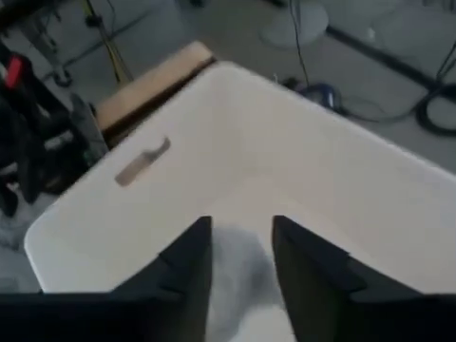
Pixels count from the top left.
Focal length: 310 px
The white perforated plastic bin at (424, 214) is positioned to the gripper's right.
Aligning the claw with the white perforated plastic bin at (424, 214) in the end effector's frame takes 17.4 centimeters right and 7.3 centimeters down.
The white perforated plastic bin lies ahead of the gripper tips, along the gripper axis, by 14.3 centimeters.
